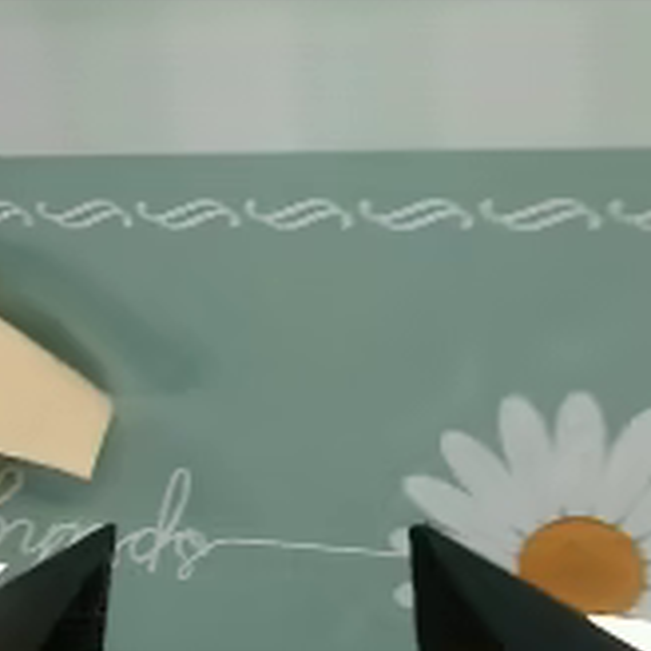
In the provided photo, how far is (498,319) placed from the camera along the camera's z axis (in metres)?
0.280

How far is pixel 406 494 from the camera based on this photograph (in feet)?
0.986

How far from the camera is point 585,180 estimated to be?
0.266 m

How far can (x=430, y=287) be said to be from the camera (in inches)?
11.07

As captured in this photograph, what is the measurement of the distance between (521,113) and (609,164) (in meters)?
0.028

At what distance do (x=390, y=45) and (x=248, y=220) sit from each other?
66 millimetres

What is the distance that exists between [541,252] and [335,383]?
0.075 meters

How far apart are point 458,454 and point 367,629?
0.074 meters

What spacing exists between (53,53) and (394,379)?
0.147m

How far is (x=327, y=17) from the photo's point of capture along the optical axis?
26.6cm

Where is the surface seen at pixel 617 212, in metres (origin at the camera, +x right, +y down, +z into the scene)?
(0.082, -0.032, 0.267)

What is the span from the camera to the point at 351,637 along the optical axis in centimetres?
31.7

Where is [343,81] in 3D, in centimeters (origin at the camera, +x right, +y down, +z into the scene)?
(0.5, -7.1, 27.0)

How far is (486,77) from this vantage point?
264 millimetres

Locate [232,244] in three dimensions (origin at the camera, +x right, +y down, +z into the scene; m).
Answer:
(-0.030, -0.026, 0.288)

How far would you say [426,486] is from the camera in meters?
0.298

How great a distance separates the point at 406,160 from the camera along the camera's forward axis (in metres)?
0.273

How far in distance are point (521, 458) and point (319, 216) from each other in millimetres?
99
